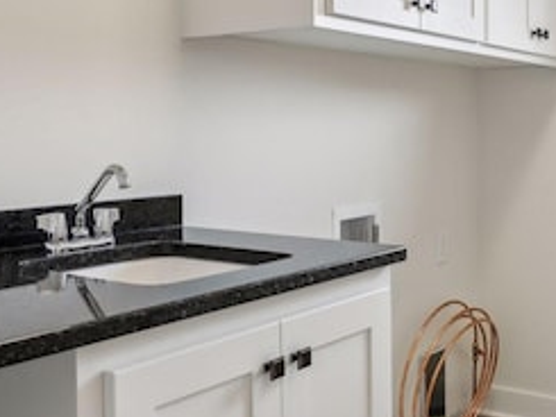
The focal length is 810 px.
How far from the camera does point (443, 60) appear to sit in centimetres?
279

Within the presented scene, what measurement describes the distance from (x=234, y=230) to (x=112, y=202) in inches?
15.4

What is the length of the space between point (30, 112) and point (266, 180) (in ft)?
2.40

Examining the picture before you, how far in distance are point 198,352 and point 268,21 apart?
2.90 ft

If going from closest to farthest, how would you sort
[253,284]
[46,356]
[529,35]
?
[46,356] → [253,284] → [529,35]

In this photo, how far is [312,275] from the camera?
4.72 feet

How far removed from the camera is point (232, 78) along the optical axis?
85.0 inches

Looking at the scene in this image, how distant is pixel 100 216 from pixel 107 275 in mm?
136

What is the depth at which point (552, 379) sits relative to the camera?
10.6ft

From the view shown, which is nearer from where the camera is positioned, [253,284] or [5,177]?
[253,284]

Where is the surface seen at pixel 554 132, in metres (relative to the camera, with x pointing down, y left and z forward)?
(-0.30, -1.11, 3.14)

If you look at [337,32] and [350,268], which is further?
[337,32]

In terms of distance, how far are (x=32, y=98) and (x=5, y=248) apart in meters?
0.31

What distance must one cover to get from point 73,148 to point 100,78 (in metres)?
0.17

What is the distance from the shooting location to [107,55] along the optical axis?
1876 mm

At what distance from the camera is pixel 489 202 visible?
334cm

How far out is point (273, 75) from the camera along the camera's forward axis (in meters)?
2.27

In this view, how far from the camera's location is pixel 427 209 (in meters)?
3.02

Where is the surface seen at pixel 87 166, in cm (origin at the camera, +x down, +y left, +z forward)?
(-10, 42, 185)

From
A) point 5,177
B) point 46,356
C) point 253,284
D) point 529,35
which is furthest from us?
point 529,35

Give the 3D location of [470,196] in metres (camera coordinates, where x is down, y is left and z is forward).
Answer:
(-0.05, -0.80, 3.31)

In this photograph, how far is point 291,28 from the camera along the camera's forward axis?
1854 millimetres
